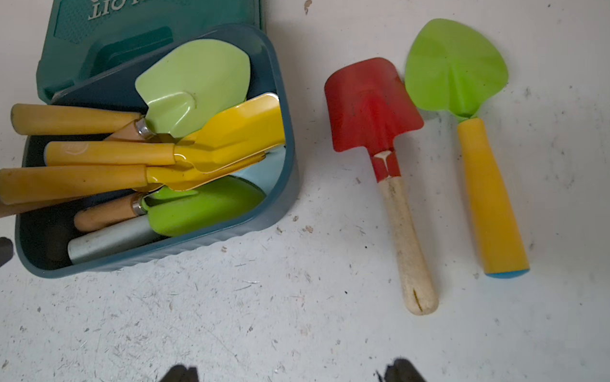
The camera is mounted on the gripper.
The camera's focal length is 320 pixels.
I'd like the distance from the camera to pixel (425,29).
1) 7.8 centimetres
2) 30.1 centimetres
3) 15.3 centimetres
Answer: 2) 30.1 centimetres
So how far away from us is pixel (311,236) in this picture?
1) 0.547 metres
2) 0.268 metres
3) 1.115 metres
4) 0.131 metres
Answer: 2) 0.268 metres
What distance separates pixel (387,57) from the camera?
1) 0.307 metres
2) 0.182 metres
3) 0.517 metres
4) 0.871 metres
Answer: 1) 0.307 metres
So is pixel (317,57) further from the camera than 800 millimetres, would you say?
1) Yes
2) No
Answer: 2) No
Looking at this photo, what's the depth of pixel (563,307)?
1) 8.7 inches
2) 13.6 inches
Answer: 1) 8.7 inches
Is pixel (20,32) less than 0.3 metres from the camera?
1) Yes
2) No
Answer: 2) No
